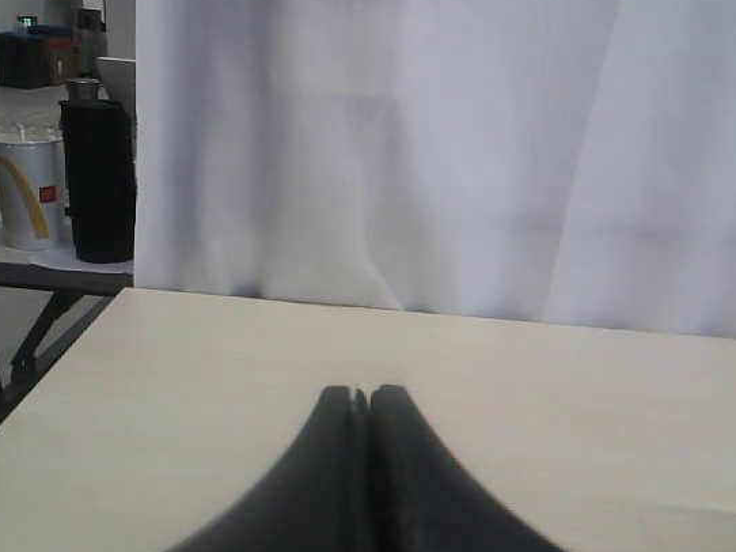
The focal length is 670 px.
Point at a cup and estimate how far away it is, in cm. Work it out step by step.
Pixel: (23, 152)
Edges: (19, 126), (36, 249)
Size in pixels = sqrt((36 - 19)**2 + (249 - 126)**2) = 124 px
Actual size ~ 14.6 cm
Depth = focal length * actual size / size in pixels = 670 * 14.6 / 124 = 78.9 cm
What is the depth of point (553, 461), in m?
0.490
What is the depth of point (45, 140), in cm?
78.0
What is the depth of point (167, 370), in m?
0.561
